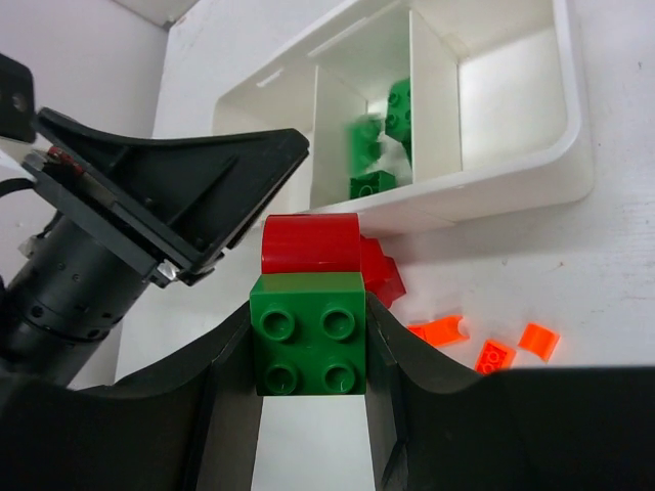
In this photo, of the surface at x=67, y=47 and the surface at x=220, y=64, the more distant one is the surface at x=67, y=47.
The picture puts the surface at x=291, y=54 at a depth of 306 mm.
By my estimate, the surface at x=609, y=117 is 225 mm from the camera.
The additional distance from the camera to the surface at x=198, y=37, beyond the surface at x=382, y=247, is 346 mm.
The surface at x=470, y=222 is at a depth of 275 mm.
